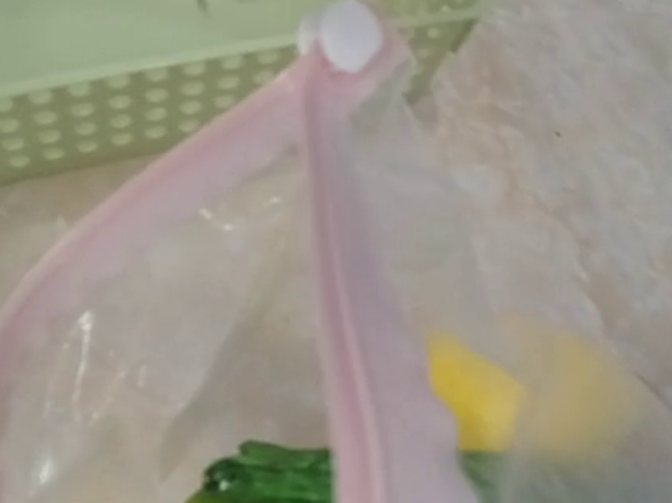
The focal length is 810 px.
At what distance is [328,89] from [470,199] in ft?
0.76

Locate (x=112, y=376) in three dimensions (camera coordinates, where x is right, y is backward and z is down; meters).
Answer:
(-0.091, -0.323, 0.051)

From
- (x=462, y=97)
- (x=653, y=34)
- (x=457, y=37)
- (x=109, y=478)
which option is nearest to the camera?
(x=109, y=478)

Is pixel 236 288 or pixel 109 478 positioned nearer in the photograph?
pixel 109 478

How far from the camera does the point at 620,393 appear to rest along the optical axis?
1.180ft

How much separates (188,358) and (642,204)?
0.24m

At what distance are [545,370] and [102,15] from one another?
0.27 metres

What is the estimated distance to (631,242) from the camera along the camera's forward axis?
0.40m

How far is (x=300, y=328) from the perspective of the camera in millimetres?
344

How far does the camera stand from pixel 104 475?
1.004ft

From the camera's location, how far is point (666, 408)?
0.36m

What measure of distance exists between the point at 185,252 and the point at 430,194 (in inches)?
4.62

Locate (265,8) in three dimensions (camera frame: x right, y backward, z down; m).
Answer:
(-0.036, -0.406, -0.124)

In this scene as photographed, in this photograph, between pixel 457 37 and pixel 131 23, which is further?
pixel 131 23

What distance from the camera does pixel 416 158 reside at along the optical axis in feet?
1.27

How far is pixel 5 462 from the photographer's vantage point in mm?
302

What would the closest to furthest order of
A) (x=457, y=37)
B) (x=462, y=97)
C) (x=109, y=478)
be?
1. (x=109, y=478)
2. (x=457, y=37)
3. (x=462, y=97)

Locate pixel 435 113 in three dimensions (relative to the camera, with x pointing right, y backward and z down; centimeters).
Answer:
(5.0, -40.4, -6.9)

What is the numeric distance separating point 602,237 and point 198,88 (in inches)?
8.31

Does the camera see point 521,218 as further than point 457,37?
Yes

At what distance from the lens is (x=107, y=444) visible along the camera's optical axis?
1.021 feet

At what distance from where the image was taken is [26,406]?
1.021 ft

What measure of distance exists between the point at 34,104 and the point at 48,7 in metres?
0.12
